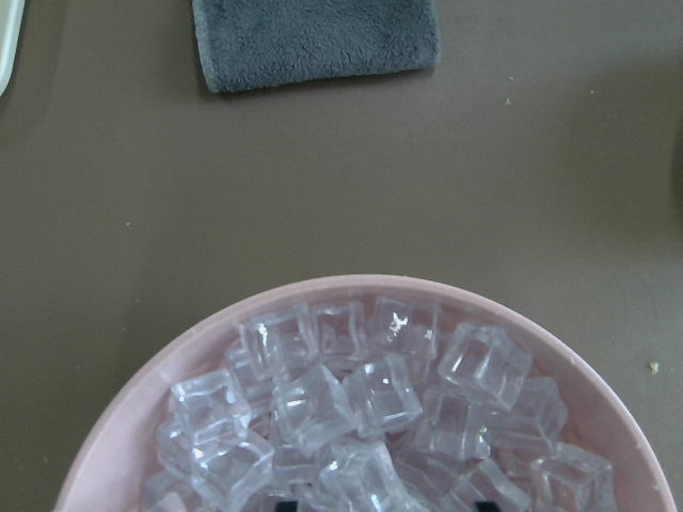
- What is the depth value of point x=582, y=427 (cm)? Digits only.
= 17.8
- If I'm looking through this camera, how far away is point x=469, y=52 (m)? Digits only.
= 0.266
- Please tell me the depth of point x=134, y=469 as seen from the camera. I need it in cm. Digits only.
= 18.7
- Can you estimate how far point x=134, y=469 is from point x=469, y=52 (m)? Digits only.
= 0.253
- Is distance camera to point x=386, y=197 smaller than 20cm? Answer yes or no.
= No.
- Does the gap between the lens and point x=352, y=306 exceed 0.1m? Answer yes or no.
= Yes.
